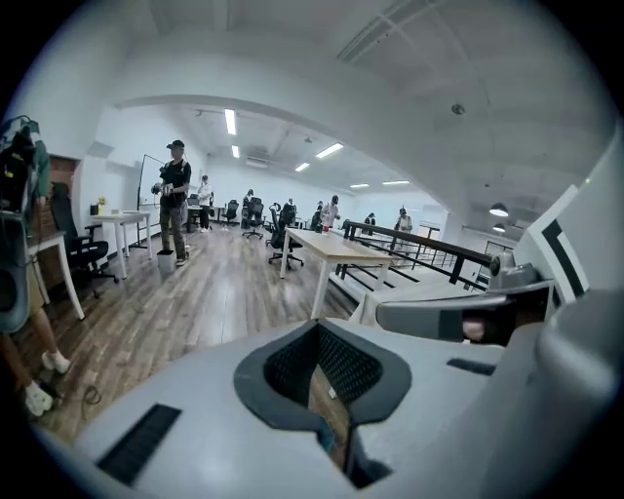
I need to know if the spot at (349,126) is closer than 3 ft to the camera.
no

Which is further into the scene, the spot at (333,307) or the spot at (419,162)?
the spot at (419,162)

Estimate depth: the spot at (217,194).
16.4 ft

From this vantage point, how far off is the spot at (316,183)?
18.4 ft

Depth-wise, how much farther is the spot at (339,280) than the spot at (203,310)?
3.5 ft

How far does the spot at (333,307) sit from the spot at (316,183)?
16.8 ft

